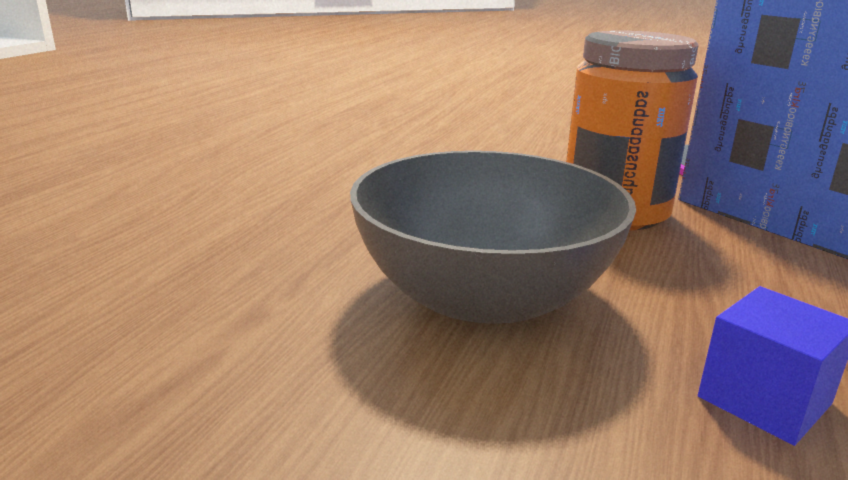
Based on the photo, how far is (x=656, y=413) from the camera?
0.26m

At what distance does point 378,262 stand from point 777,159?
0.27 m

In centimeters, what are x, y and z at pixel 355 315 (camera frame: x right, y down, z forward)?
(-3.3, 3.7, 32.3)

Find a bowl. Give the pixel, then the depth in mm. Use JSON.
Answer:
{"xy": [490, 219], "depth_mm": 384}

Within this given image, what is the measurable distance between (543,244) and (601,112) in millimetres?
92

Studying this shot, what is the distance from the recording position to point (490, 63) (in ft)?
3.16

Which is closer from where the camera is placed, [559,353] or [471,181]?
[559,353]

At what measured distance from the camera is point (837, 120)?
14.85 inches

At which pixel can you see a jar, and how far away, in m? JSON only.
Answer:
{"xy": [635, 115], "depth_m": 0.387}

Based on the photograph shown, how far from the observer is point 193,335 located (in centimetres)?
30.5

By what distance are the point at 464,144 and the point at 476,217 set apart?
21.7 cm

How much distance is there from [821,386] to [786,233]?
0.657 feet

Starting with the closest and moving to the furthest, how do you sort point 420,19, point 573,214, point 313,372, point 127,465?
point 127,465
point 313,372
point 573,214
point 420,19

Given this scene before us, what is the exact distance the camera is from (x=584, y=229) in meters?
0.35

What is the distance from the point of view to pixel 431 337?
307 millimetres

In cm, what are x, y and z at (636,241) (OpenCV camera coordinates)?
(13.1, 0.1, 40.9)

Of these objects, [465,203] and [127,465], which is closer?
[127,465]

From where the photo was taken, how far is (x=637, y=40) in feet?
1.28

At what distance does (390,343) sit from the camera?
30.2 cm
